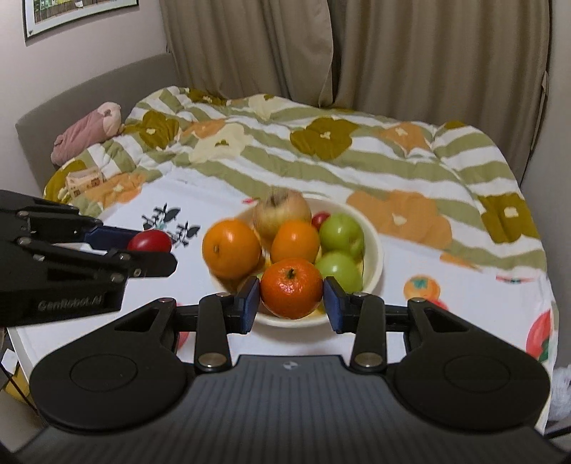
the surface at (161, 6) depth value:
1.194 m
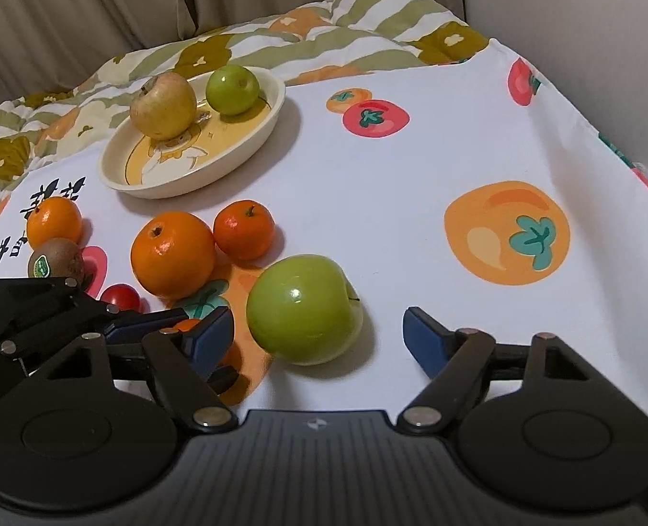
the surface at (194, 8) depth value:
1.000 m
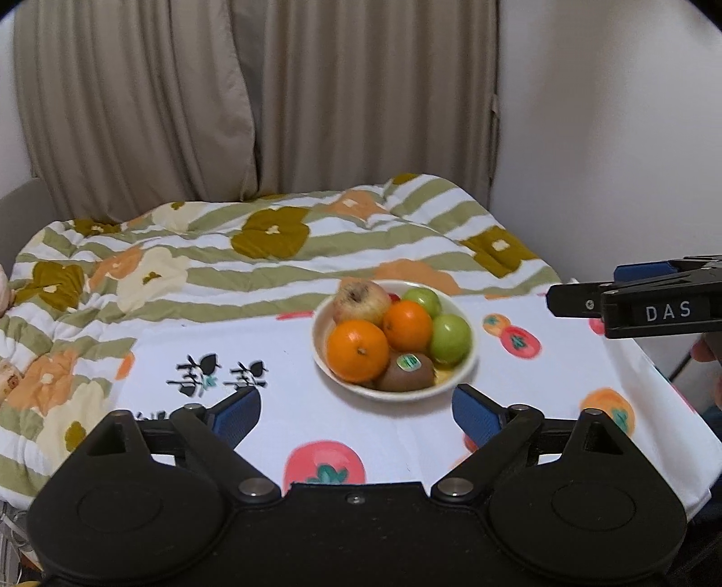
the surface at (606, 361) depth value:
0.376 m
